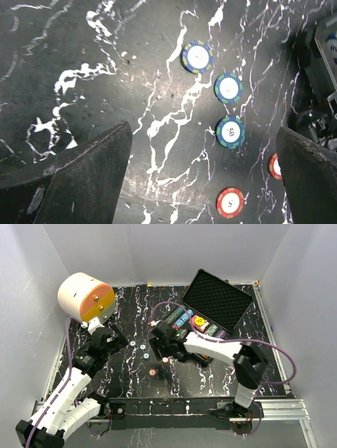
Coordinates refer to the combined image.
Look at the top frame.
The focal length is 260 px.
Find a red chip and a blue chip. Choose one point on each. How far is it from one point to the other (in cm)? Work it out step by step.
Red chip: at (230, 202), depth ≈ 34.0 cm
Blue chip: at (230, 132), depth ≈ 33.6 cm
Difference across the image ≈ 9.4 cm
Depth difference = 34.0 − 33.6 = 0.4 cm
Distance = √(difference across the image² + depth difference²) = √(9.4² + 0.4²) = 9.4 cm
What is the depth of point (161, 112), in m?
0.308
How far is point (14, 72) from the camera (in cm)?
25.2
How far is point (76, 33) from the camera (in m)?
0.273
